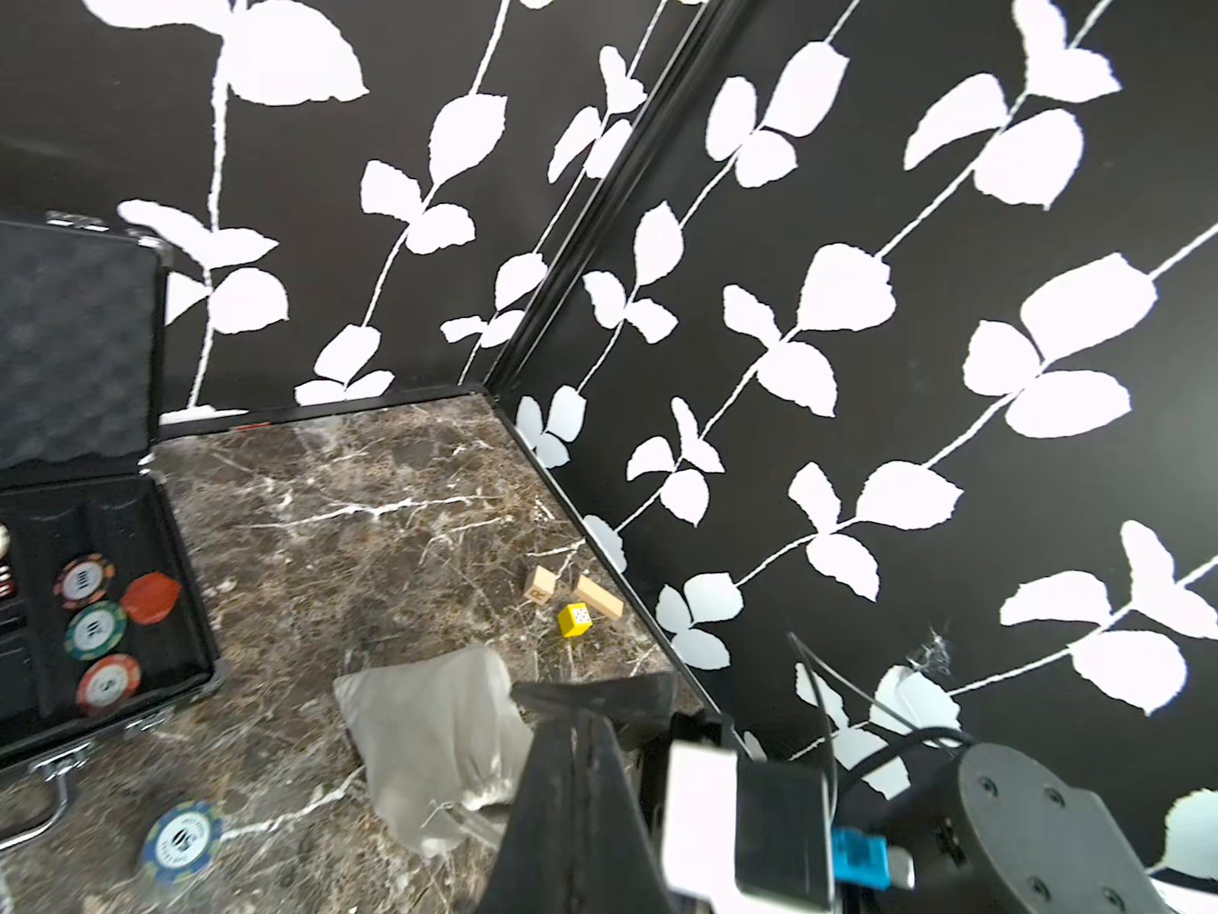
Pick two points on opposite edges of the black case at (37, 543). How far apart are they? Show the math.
True size ≈ 33.1 cm
Edge pixels: (37, 218), (37, 770)
Size in the image = 770 - 218 = 552 px
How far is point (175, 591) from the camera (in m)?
0.44
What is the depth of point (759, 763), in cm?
15.3
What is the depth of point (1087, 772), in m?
0.55
